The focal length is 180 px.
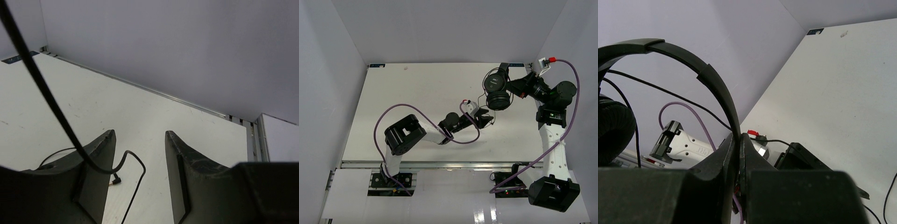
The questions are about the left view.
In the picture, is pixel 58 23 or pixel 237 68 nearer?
pixel 237 68

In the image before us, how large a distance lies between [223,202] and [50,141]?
1.162ft

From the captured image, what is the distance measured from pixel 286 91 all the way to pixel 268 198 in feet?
1.828

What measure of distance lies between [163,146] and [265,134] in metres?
0.276

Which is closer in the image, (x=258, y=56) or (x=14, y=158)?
(x=14, y=158)

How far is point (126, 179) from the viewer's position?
0.305 meters

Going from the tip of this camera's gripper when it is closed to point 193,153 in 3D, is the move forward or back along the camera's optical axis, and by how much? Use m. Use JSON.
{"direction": "back", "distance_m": 0.054}

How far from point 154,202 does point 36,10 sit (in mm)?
661

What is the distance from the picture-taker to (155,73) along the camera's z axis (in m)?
0.555

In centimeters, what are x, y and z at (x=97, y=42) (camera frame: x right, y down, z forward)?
(-15.5, -22.5, 57.8)

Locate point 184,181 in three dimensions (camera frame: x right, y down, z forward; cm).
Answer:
(1.5, 2.7, 7.2)

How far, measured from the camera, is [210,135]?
424mm

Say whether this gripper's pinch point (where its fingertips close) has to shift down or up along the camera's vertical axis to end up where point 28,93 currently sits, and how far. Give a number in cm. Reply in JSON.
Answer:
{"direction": "up", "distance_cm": 6.5}

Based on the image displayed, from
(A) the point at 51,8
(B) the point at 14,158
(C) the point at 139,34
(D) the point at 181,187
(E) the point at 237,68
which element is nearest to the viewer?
(D) the point at 181,187

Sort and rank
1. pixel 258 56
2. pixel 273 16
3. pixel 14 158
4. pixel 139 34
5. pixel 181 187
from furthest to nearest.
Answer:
pixel 139 34 > pixel 258 56 > pixel 273 16 > pixel 14 158 > pixel 181 187

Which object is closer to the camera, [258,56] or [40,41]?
[258,56]

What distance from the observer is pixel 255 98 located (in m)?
0.497

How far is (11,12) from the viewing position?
1.664 feet

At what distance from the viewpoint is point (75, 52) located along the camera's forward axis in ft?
2.078

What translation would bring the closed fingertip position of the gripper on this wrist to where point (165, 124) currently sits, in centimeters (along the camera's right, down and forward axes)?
(5.1, 0.7, 27.9)

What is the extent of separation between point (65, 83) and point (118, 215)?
1.208 feet

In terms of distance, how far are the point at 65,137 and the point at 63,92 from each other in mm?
155

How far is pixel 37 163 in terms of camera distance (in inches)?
11.82

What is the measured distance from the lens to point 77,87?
481mm

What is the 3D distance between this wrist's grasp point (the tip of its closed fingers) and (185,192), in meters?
0.082

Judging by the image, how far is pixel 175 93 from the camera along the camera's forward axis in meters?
0.563

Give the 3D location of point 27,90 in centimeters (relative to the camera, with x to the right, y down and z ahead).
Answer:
(-28.8, -5.7, 44.0)
